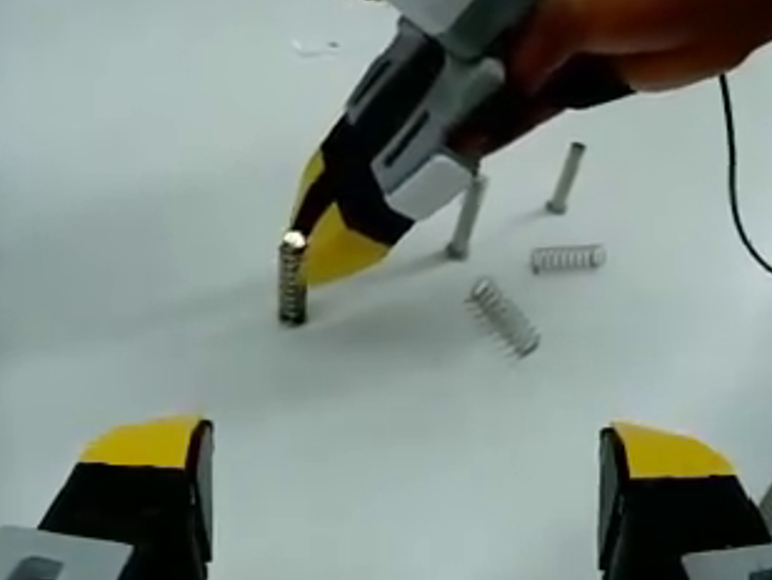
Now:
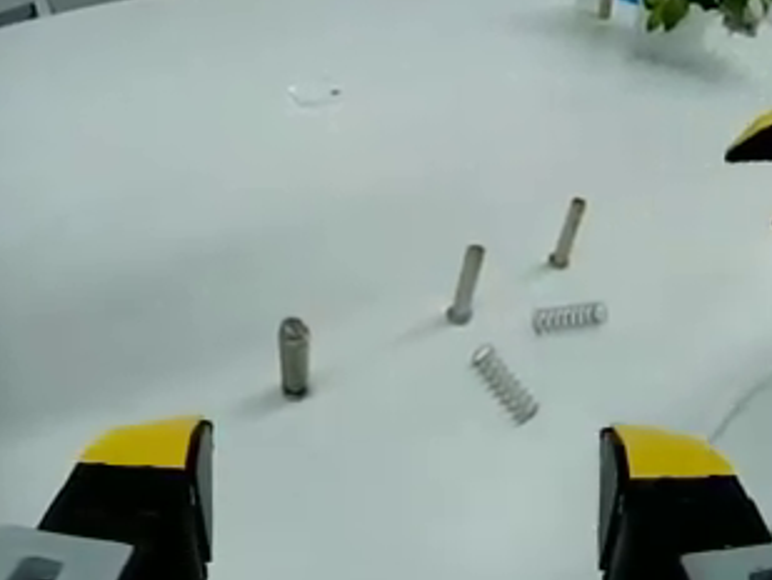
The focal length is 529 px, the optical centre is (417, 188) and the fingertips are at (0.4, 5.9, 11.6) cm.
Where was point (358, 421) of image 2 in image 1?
[357, 352]
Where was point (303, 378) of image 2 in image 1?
[301, 305]
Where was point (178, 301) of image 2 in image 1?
[172, 232]
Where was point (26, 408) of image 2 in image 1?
[12, 339]
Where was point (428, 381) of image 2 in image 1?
[426, 315]
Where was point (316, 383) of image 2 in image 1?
[313, 311]
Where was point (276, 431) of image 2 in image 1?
[271, 359]
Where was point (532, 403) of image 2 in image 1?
[533, 336]
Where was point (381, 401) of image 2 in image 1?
[379, 331]
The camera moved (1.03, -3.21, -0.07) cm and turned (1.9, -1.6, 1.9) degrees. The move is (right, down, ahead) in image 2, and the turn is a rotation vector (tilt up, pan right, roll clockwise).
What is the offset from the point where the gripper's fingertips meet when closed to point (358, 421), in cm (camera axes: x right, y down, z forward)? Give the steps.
Match in image 1: (357, 352)
Lens distortion: too large to triangulate
Depth: about 26.8 cm
Right of the camera: about -3.2 cm
Down from the camera: about 12.7 cm
From the fingertips = (right, down, depth) - fingertips = (-3.2, 12.7, 26.8) - (0.4, 5.9, 11.6) = (-3.6, 6.8, 15.2) cm
Would the fingertips close on that exact spot? no
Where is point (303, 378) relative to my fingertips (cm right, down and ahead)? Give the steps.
Match in image 1: (301, 305)
Lens distortion: too large to triangulate
Depth: about 26.9 cm
Right of the camera: about -6.2 cm
Down from the camera: about 10.3 cm
From the fingertips = (right, down, depth) - fingertips = (-6.2, 10.3, 26.9) - (0.4, 5.9, 11.6) = (-6.6, 4.4, 15.3) cm
Would the fingertips close on that exact spot? no
